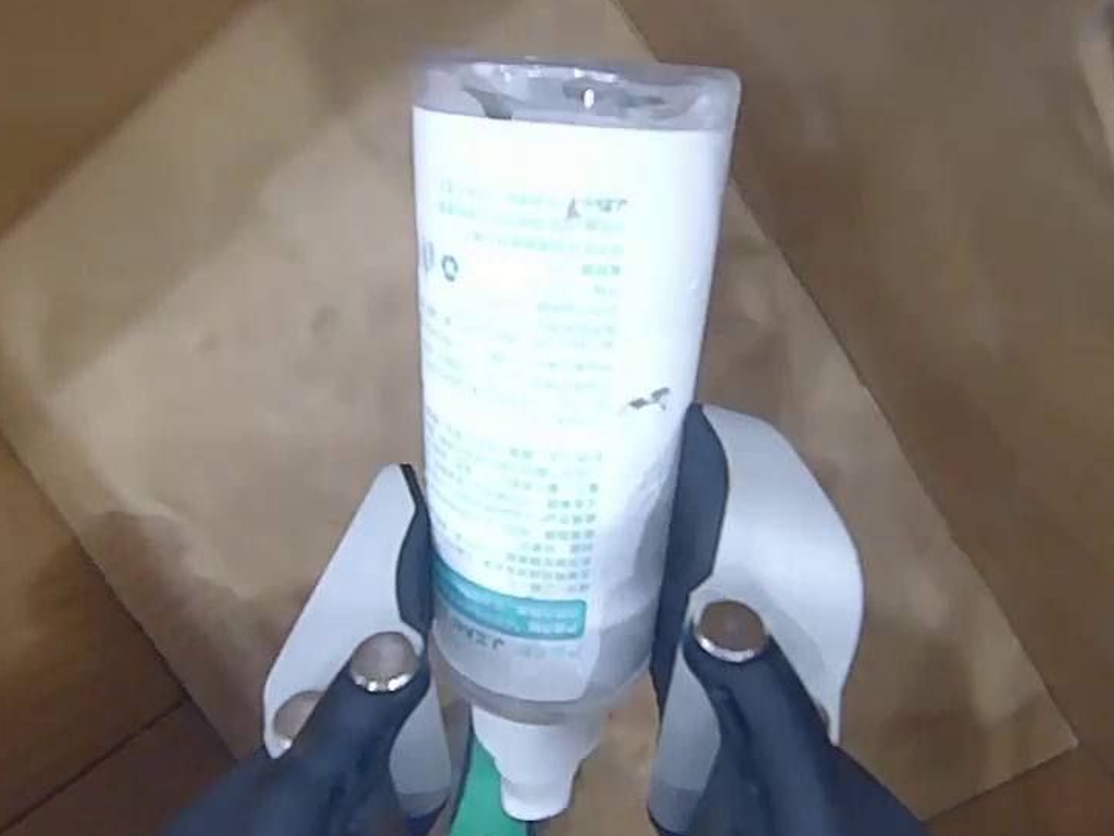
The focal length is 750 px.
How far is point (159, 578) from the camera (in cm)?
23.1
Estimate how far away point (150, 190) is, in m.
0.21
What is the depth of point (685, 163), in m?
0.09
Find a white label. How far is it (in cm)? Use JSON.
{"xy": [569, 248], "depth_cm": 9.4}
